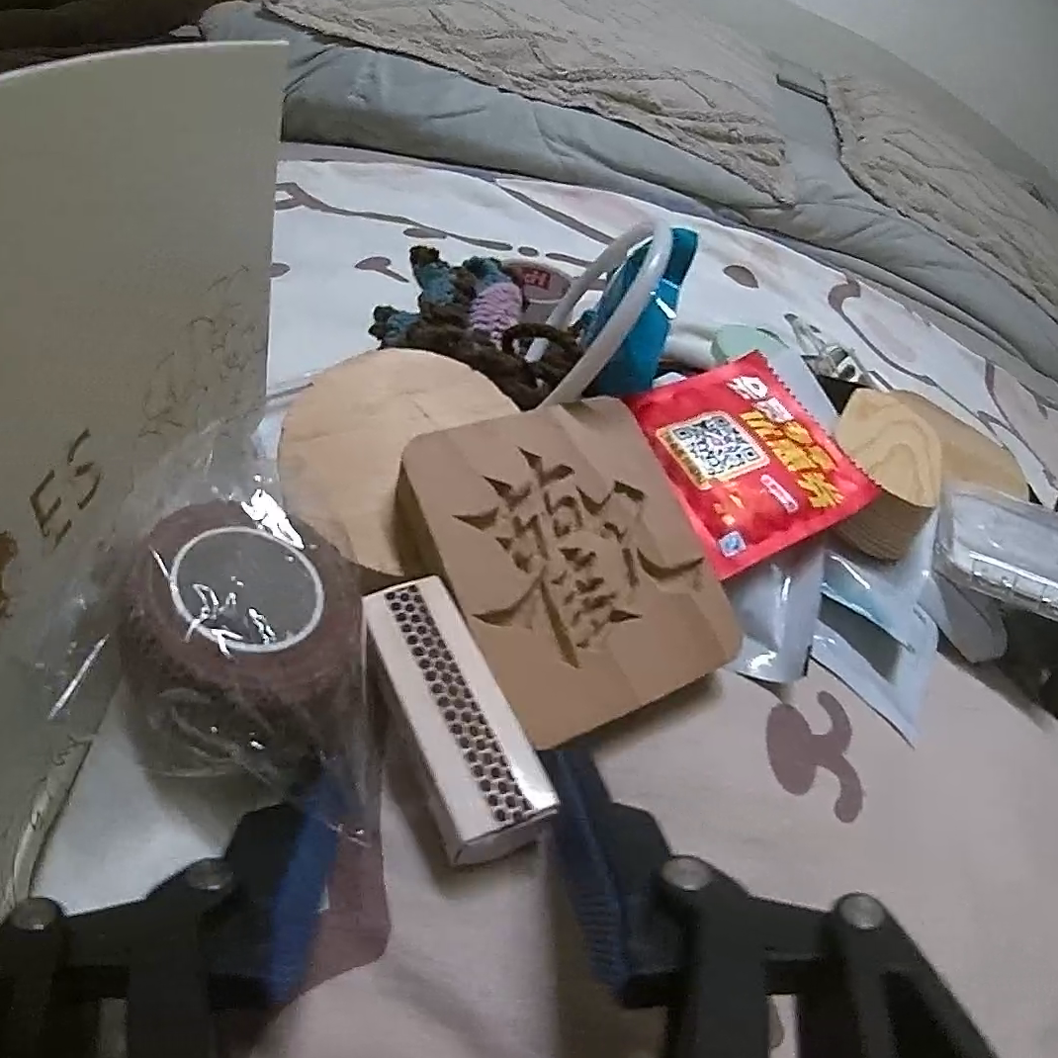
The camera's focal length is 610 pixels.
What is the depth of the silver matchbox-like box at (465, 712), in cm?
10.7
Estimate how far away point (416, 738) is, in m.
0.105
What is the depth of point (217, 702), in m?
0.089
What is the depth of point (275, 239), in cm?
30.2
